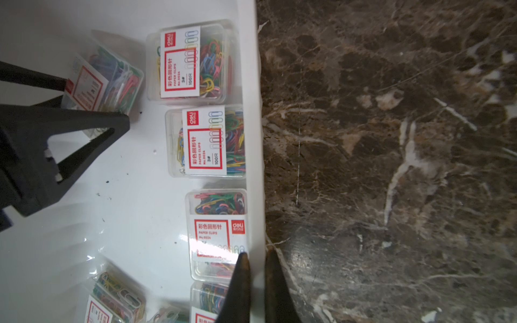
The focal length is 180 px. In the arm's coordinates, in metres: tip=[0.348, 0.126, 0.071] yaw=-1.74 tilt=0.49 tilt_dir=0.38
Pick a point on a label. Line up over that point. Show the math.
Label: pixel (178, 41)
Where the gripper would land: (278, 221)
Offset right in the image: about -0.069 m
Offset up in the image: about 0.130 m
Image right, in the arm's axes = (cos(yaw), sin(yaw)) = (cos(-1.74), sin(-1.74)) = (-0.168, -0.986)
Image up, in the arm's axes = (-sin(yaw), cos(yaw)) = (0.986, -0.168)
Move = offset right * image right + offset up * image up = -0.069 * (-0.168, -0.986) + 0.130 * (0.986, -0.168) = (0.140, 0.046) m
Goal = tip + move = (0.348, 0.126) + (0.140, 0.046) = (0.488, 0.172) m
Distance to move = sqrt(0.140^2 + 0.046^2) = 0.147 m
Lined up before moving (within 0.02 m)? 0.147 >= 0.02, so no
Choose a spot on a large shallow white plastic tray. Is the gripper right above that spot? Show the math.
Large shallow white plastic tray: pixel (121, 218)
Where the gripper would land: (278, 221)
Offset right in the image: about -0.159 m
Offset up in the image: about -0.009 m
Image right, in the arm's axes = (cos(yaw), sin(yaw)) = (cos(-1.74), sin(-1.74)) = (-0.168, -0.986)
Image up, in the arm's axes = (-sin(yaw), cos(yaw)) = (0.986, -0.168)
Move = offset right * image right + offset up * image up = -0.159 * (-0.168, -0.986) + (-0.009) * (0.986, -0.168) = (0.018, 0.158) m
Goal = tip + move = (0.348, 0.126) + (0.018, 0.158) = (0.366, 0.284) m
Distance to move = sqrt(0.018^2 + 0.158^2) = 0.159 m
Lined up (within 0.02 m)? 0.159 >= 0.02, so no
